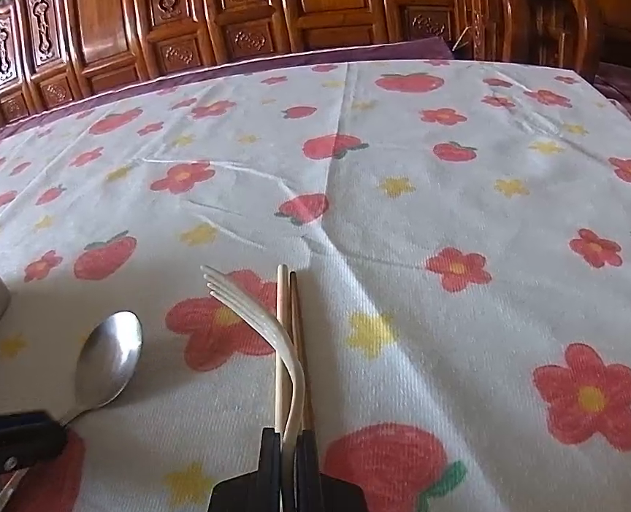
Between point (155, 121) and point (520, 152), the more distant from the lens is point (155, 121).
Between point (126, 304) and point (540, 143), the more distant from the lens is point (540, 143).
Between point (353, 311) and point (220, 207), the more distant from the lens is point (220, 207).
A string stretched from point (540, 143) to point (155, 121) would measure 422 millimeters.
Point (153, 36) is at a depth of 1190 millimeters.
From point (353, 311) to point (520, 152) it is 222 millimeters.
